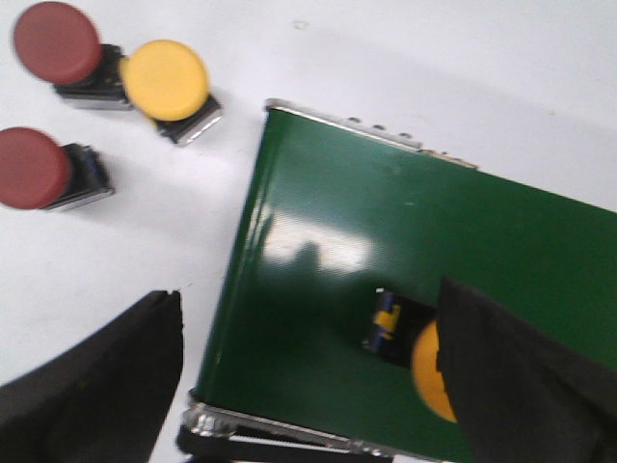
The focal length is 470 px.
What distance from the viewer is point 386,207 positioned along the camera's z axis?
241 millimetres

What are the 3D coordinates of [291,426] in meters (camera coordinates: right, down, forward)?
(-0.009, 0.105, 0.231)

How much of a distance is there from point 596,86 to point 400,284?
22.1 cm

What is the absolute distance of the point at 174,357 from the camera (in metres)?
0.112

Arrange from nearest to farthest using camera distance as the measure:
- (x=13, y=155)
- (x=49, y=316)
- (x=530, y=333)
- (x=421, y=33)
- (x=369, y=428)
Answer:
(x=530, y=333) → (x=13, y=155) → (x=369, y=428) → (x=49, y=316) → (x=421, y=33)

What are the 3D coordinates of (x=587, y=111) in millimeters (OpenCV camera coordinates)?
(195, -69, 334)

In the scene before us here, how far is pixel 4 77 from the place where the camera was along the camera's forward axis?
0.284 meters

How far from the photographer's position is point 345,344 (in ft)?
0.775

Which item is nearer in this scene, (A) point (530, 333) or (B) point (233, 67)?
(A) point (530, 333)

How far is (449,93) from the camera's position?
12.62 inches

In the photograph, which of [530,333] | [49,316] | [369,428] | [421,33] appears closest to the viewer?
[530,333]

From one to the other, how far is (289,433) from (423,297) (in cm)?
9.4

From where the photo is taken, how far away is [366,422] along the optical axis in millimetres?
237

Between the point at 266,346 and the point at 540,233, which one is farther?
the point at 540,233

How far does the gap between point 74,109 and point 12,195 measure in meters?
0.095

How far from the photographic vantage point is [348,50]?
31.3 centimetres

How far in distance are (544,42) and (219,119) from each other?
23.0cm

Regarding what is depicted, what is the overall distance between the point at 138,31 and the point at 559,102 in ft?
0.933

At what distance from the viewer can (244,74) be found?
303 mm

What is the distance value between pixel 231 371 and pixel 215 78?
178mm

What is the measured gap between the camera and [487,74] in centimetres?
32.5

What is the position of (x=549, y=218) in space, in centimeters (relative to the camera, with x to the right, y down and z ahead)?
(12.7, 0.4, 25.2)
